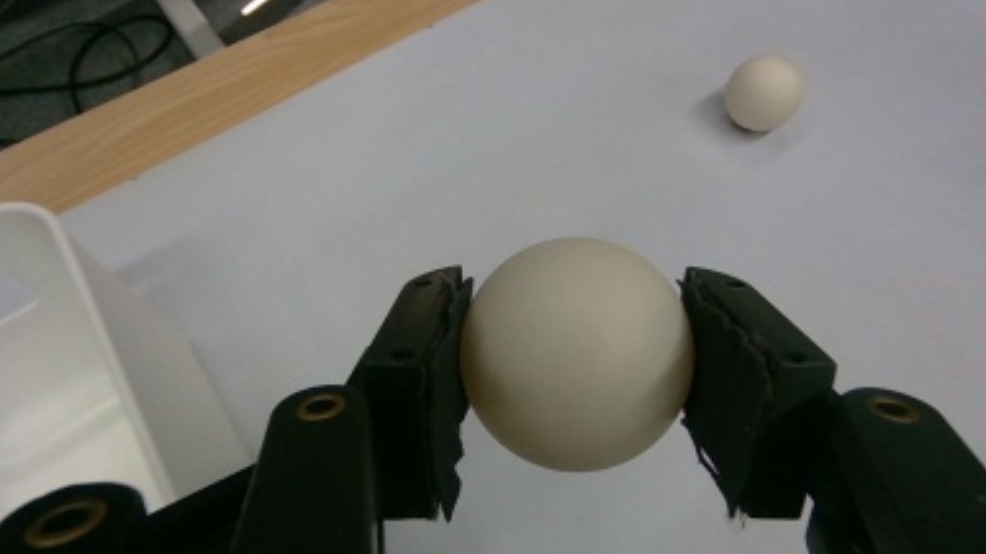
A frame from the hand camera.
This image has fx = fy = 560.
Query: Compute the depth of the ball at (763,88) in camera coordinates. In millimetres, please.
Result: 291 millimetres.
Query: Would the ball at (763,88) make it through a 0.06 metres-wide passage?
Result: Yep.
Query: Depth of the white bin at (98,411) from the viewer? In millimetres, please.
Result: 242 millimetres.
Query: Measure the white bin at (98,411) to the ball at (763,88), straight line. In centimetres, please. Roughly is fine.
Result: 35 centimetres.
